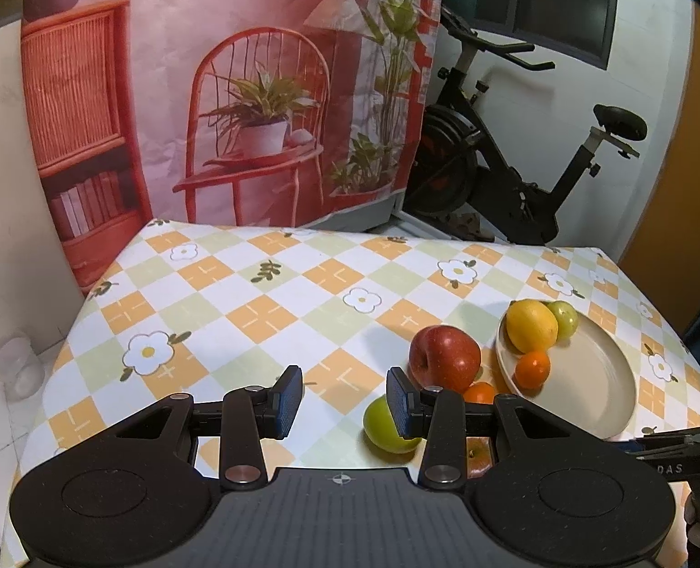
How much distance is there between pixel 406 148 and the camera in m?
1.235

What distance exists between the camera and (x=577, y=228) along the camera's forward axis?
1.278m

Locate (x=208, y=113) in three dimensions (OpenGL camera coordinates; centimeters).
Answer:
(-30.4, 37.5, -62.7)

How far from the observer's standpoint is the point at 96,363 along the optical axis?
26.3 cm

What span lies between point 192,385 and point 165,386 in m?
0.027

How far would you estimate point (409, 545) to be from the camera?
0.041 metres

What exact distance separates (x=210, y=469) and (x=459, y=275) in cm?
38.0

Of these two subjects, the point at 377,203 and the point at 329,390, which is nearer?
the point at 329,390

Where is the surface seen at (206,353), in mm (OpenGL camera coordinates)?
(-136, -66, -300)

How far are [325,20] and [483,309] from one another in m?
0.801

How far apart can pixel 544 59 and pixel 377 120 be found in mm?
855

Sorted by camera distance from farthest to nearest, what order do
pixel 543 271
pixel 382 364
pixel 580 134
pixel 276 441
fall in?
1. pixel 580 134
2. pixel 543 271
3. pixel 382 364
4. pixel 276 441

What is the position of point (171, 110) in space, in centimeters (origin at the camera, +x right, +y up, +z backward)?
(-36.0, 35.8, -55.6)

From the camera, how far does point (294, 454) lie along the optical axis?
236 millimetres

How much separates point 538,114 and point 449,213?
0.632m

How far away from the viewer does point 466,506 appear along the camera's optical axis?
0.168ft

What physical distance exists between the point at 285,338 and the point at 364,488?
0.923ft

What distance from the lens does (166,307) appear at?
0.338 m

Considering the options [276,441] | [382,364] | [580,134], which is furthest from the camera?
[580,134]

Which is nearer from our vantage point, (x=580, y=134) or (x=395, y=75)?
(x=395, y=75)

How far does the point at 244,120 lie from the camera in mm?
707

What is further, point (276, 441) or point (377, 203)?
point (377, 203)

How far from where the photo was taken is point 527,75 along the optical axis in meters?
1.132
